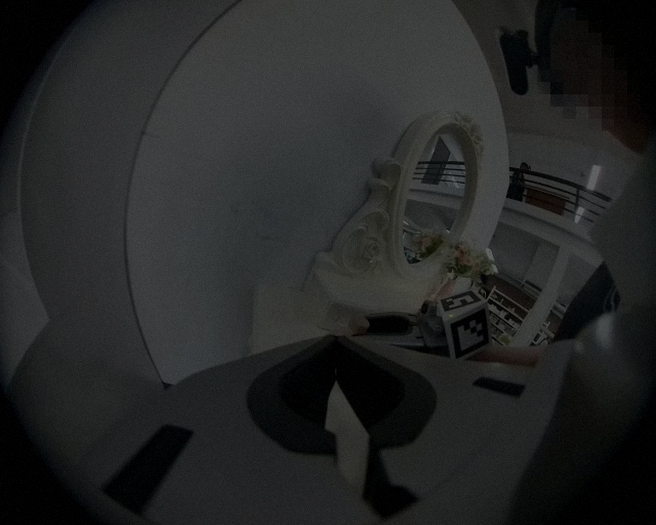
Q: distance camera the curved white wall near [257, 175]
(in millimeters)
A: 279
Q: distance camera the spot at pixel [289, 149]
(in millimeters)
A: 278
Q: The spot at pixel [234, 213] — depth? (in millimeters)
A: 292
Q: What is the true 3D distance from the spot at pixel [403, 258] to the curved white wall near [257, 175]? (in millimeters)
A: 464
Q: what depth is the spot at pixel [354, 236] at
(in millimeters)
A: 380
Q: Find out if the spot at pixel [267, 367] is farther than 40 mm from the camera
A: yes
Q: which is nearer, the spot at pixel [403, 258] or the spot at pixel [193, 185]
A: spot at pixel [193, 185]
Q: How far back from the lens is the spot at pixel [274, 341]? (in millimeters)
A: 243
